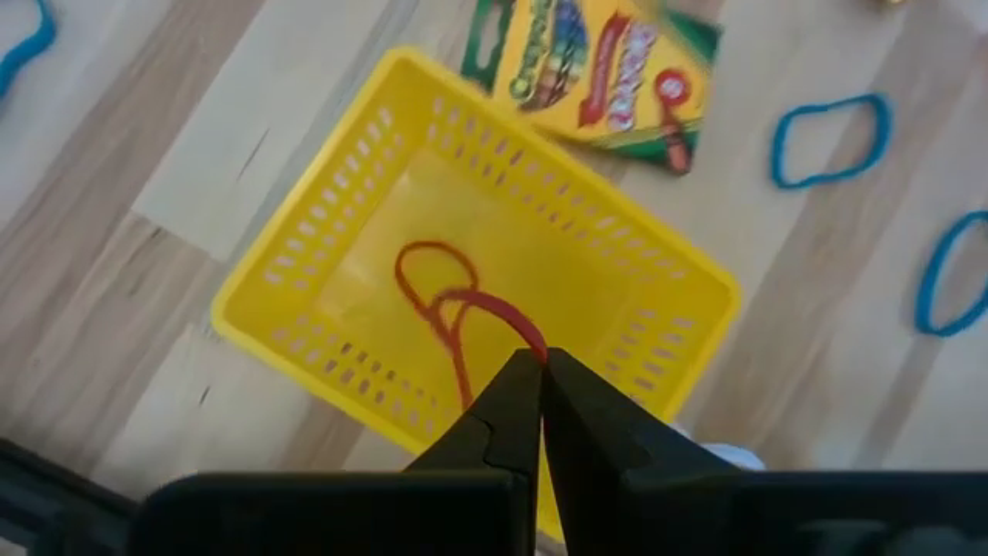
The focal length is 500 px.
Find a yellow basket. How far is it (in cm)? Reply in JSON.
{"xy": [309, 247], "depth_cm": 18.4}
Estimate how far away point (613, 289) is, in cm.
23.0
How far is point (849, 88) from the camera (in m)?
0.251
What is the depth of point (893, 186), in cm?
25.5
